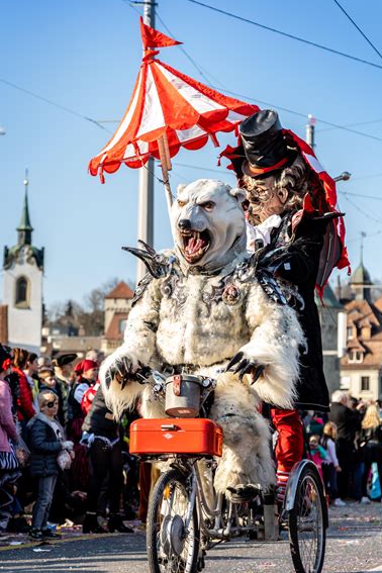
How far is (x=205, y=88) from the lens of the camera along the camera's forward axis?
39.0 feet

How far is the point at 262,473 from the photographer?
743 centimetres

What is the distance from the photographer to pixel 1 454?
11678 millimetres

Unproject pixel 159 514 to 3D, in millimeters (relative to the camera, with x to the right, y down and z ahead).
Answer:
(-163, 1170, 6772)

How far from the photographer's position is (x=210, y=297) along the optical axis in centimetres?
763

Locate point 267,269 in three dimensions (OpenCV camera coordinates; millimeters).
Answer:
(450, -101, 7792)

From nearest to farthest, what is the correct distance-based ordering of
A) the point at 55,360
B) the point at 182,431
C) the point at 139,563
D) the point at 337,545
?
the point at 182,431
the point at 139,563
the point at 337,545
the point at 55,360

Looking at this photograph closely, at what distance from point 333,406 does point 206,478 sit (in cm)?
1295

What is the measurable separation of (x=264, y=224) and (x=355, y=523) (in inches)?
251

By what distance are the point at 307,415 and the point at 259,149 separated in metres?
11.8

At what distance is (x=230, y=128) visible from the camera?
1148cm

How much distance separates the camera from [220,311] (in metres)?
7.59

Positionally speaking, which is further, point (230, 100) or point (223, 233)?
point (230, 100)

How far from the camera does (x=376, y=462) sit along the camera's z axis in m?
20.3

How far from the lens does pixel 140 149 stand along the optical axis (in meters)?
11.4

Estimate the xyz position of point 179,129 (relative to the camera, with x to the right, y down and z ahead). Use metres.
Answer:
(-0.10, -1.37, 11.59)

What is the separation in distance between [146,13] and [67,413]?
23.6 ft

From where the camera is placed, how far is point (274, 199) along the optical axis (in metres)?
9.35

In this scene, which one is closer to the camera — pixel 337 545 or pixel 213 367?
pixel 213 367

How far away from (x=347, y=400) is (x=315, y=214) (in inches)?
463

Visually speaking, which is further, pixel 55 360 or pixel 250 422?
pixel 55 360

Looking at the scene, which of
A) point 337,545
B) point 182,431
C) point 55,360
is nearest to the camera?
point 182,431

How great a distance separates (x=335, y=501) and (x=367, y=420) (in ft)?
4.87
